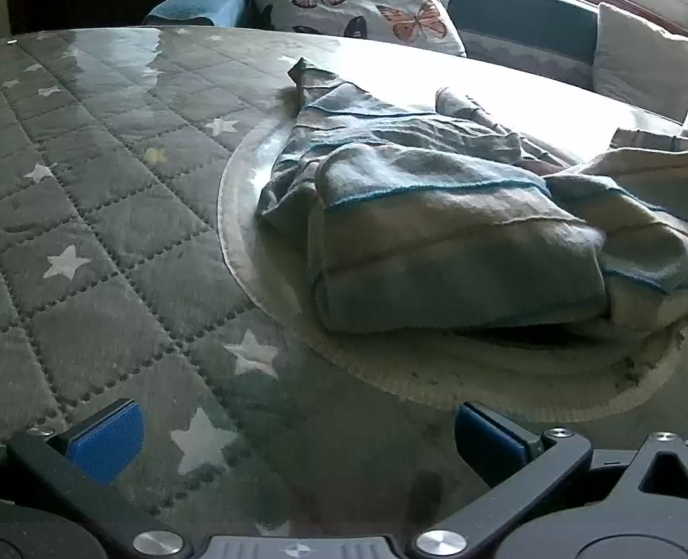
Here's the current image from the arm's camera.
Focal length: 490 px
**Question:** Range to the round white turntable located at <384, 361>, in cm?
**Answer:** Around 19.3 cm.

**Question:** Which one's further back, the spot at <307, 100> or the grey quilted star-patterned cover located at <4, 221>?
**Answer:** The spot at <307, 100> sits farther back.

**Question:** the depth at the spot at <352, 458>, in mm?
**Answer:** Somewhere near 160 mm.

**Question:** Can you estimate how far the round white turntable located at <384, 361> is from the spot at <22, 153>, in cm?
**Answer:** I'd say 27.5 cm.

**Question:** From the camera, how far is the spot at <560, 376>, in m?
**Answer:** About 0.197 m.

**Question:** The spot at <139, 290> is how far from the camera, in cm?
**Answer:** The depth is 20.1 cm.

